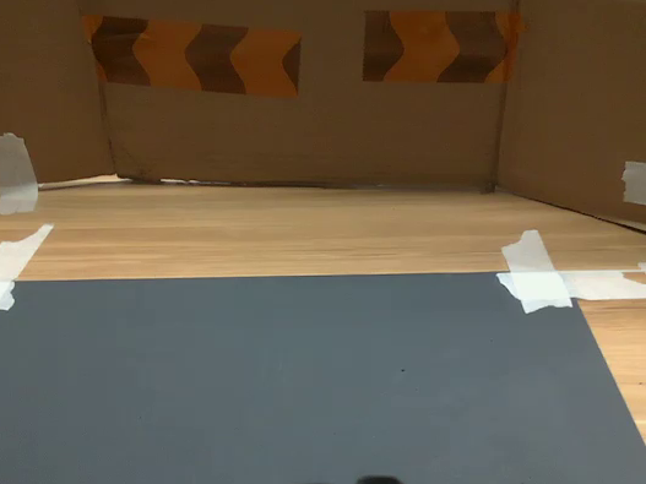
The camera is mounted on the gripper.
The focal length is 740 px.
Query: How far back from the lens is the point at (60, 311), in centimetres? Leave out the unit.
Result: 47.6
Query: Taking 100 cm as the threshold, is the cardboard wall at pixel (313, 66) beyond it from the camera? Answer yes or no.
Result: No.
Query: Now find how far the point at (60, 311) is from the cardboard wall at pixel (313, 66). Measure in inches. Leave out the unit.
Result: 10.1
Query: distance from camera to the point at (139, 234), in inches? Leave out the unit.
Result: 22.0
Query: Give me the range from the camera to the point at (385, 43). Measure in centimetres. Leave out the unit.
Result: 55.3
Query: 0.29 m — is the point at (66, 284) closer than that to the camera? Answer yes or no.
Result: No.
